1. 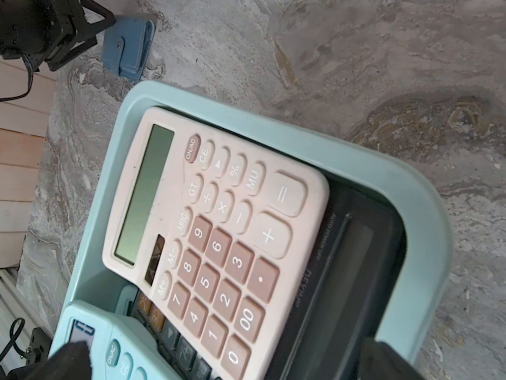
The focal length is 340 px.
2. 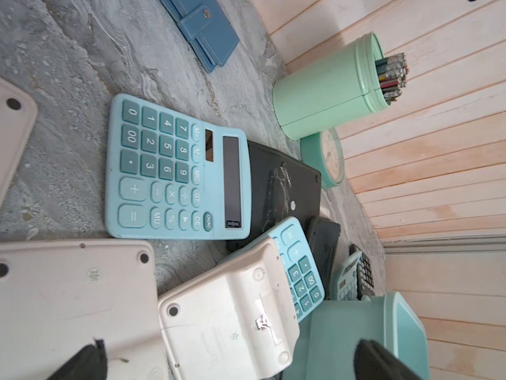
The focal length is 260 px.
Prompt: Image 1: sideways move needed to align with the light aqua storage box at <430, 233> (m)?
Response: Right 0.07 m

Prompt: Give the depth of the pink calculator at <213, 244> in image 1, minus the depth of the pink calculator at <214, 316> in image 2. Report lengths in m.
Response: -0.04 m

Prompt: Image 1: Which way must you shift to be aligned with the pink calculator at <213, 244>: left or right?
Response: Left

